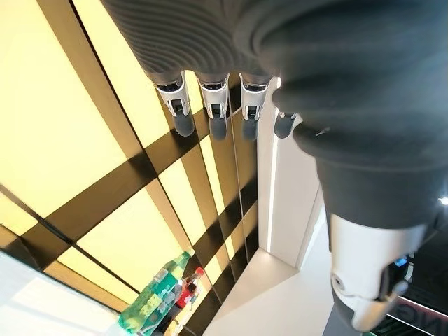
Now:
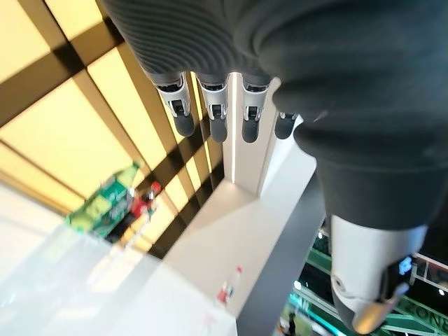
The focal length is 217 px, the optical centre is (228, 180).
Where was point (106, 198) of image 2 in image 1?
[158, 295]
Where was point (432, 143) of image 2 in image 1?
on the gripper
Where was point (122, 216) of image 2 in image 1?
[168, 309]
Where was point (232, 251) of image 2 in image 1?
out of view
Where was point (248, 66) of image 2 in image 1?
on the gripper
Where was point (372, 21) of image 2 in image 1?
on the gripper
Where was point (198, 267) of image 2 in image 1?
out of view
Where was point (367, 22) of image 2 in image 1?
on the gripper
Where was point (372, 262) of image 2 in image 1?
on the gripper
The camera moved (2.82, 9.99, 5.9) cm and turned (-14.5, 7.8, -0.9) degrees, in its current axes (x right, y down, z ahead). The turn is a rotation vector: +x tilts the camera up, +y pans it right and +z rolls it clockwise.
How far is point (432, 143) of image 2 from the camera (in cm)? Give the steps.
Same point in image 1: it moves with the camera, so can't triangulate
Depth by eye ~ 5.3 cm
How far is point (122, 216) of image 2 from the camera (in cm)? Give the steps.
Same point in image 1: (168, 309)
Lens distortion: small
Corrected for the turn = (168, 309) rotated by (14.5, -7.8, 0.9) degrees = (142, 246)
Parallax in y = 246 - 216 = 30 px
Pixels from centre = 246 - 180 = 66 px
Depth = (focal length * move down - pixels from centre * move ahead) / parallax = (217 * 9.99 - 66 * 5.9) / 30 = (2167.83 - 389.4) / 30 = 1778.43 / 30 = 59.3 cm
